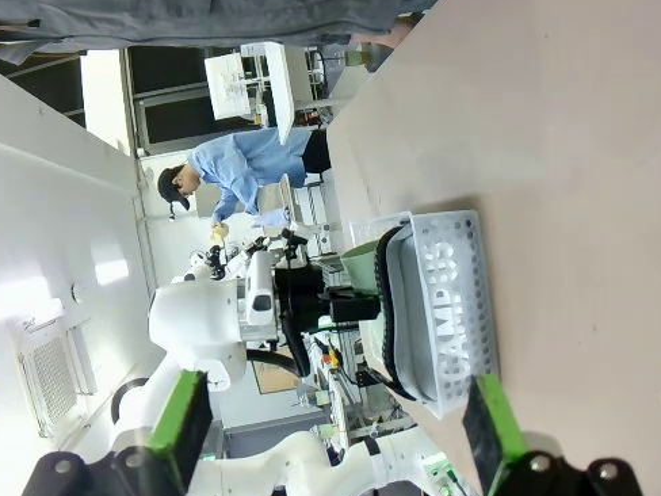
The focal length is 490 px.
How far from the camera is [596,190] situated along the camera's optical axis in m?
0.286

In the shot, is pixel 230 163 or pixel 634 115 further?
pixel 230 163

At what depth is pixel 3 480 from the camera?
5.876 feet

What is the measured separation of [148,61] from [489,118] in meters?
5.090

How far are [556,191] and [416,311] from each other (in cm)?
21.8

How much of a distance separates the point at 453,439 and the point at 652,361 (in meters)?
0.439

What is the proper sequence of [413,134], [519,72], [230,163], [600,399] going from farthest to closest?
[230,163] → [413,134] → [519,72] → [600,399]

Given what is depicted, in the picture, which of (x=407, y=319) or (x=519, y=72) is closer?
(x=519, y=72)

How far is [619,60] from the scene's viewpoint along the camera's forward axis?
0.778 feet

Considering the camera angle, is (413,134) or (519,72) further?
(413,134)

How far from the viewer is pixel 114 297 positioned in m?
3.846

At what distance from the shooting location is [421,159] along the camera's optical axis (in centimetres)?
59.4

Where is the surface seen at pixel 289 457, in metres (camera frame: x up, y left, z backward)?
(-0.453, 0.086, -0.992)

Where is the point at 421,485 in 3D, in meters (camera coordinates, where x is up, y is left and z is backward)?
(-0.517, -0.202, -0.971)

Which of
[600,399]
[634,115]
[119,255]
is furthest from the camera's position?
[119,255]

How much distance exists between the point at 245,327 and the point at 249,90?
3.702 metres

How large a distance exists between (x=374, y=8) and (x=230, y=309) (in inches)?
16.04

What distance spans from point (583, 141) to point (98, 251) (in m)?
3.919

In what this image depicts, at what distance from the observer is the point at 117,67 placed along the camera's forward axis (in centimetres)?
416.9

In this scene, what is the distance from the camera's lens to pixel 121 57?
13.828 feet

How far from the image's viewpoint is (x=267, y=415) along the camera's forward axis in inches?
172.41

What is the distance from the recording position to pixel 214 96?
13.083 feet

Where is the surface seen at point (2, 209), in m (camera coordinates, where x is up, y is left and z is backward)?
(0.201, 1.814, -2.280)
